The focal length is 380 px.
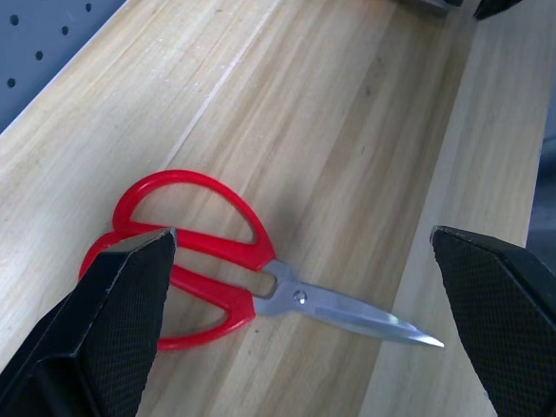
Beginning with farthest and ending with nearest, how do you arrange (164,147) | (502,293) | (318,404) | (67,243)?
(164,147) → (67,243) → (318,404) → (502,293)

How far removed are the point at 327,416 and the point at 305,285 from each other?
0.185 ft

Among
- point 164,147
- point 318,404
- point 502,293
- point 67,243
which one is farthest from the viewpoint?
point 164,147

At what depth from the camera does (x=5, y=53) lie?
206 millimetres

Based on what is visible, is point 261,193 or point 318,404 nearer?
point 318,404

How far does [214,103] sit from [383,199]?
11.6cm

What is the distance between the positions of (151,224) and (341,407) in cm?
12.4

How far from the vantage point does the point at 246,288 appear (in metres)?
0.180

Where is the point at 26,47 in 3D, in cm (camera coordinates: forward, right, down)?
(21.5, -14.9, -9.5)

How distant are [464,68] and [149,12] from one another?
0.221 m

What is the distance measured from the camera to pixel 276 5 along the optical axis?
270 millimetres

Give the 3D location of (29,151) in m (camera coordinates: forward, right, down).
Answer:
(0.213, -0.144, -0.033)

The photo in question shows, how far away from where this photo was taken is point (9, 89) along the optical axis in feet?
0.707

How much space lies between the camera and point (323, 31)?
0.846 ft

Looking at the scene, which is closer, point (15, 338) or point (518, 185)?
point (15, 338)

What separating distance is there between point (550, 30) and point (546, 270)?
274 millimetres

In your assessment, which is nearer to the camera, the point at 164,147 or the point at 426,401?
the point at 426,401

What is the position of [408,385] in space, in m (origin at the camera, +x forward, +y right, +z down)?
(0.165, 0.057, 0.078)

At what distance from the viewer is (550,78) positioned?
0.243 meters

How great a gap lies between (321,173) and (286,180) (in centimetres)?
2.0

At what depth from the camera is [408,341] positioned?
0.171 meters

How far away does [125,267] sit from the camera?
7.4 centimetres

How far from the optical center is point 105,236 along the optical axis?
184 millimetres
